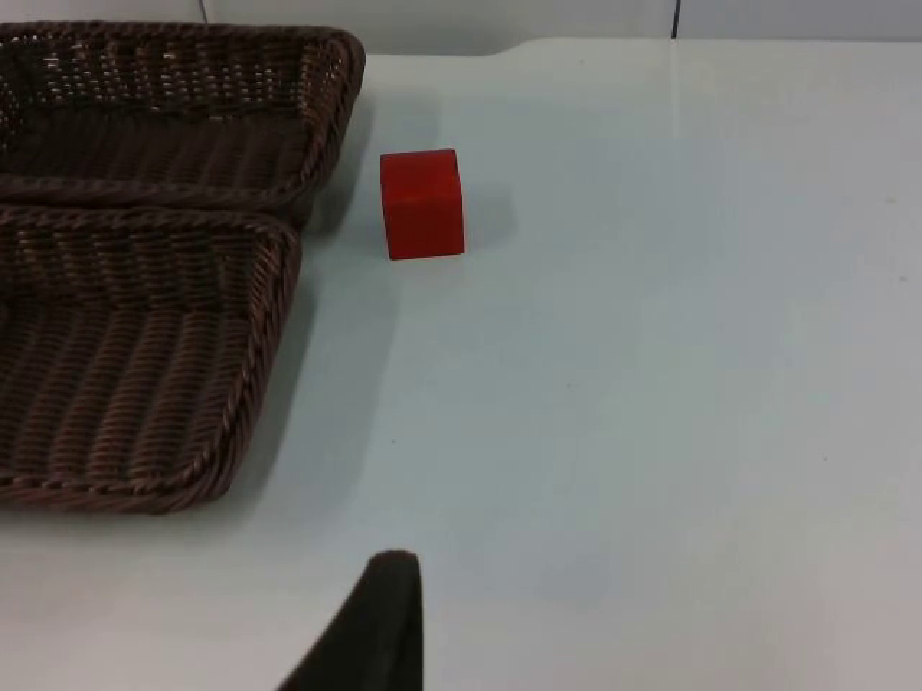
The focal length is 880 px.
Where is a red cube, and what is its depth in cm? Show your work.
Position in the image: (421, 183)
Edge pixels: (418, 151), (426, 255)
Size in the image = √((426 - 418)² + (255 - 151)²) = 104 px
Actual size ≈ 6.6 cm
Depth = focal length · actual size / size in the image = 880 · 6.6 / 104 = 55.8 cm
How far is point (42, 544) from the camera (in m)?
0.449
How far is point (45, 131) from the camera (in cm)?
65.9
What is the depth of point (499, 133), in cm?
66.0
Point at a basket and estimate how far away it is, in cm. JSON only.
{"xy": [141, 315], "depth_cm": 53.5}
